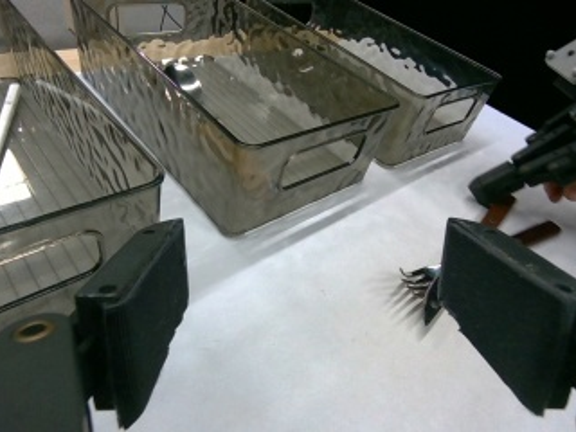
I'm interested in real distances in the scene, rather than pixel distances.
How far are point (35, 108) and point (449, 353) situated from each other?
1.178 ft

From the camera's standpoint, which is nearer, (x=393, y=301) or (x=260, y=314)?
(x=260, y=314)

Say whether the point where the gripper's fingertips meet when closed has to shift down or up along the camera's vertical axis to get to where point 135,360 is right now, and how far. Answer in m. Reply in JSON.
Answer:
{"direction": "down", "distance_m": 0.018}

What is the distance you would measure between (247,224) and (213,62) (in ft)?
0.896

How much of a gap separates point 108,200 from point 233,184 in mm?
84

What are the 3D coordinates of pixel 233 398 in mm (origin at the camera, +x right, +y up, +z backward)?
(-27, -90, -191)

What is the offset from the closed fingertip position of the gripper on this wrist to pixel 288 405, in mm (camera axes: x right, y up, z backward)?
(-8, -87, -81)

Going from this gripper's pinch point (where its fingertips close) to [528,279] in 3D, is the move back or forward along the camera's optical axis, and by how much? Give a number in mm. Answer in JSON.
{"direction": "back", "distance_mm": 40}

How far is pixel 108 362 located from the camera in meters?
0.067

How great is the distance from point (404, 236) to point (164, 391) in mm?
205

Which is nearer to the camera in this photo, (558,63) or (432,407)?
(432,407)

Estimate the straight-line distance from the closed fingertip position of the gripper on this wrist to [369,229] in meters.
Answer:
0.199

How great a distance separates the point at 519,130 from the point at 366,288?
386mm

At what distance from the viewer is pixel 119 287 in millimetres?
68

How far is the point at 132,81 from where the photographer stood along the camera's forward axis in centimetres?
29.3

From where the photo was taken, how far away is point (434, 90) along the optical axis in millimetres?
464

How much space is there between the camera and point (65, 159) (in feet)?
0.927

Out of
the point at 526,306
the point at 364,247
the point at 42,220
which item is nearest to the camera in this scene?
the point at 526,306

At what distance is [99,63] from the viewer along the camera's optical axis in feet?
1.081

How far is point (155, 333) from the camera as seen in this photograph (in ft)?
0.258

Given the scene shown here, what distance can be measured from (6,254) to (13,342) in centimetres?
11.0

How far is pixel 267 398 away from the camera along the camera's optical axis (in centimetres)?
19.4

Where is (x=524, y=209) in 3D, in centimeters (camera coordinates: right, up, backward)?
(22.7, 0.6, -37.5)

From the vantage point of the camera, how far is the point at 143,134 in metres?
0.311

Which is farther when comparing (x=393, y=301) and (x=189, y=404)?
(x=393, y=301)

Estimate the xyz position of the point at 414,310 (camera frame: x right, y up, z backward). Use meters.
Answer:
(0.083, -0.062, -0.256)

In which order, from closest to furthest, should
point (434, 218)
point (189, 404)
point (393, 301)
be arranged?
point (189, 404) → point (393, 301) → point (434, 218)
